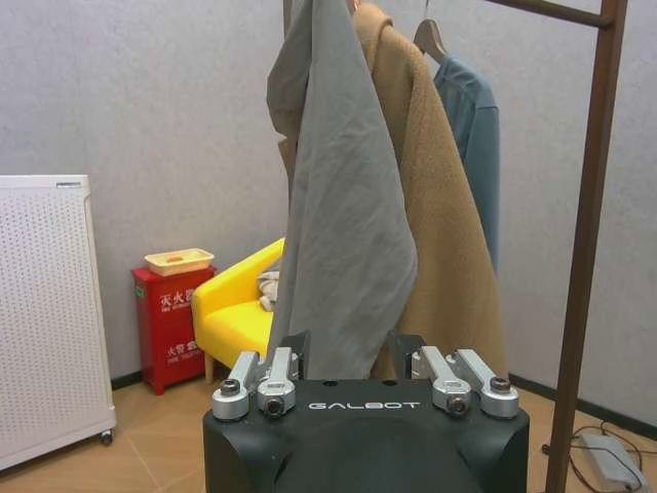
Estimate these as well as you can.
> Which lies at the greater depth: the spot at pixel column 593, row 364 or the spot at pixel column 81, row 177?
the spot at pixel column 593, row 364
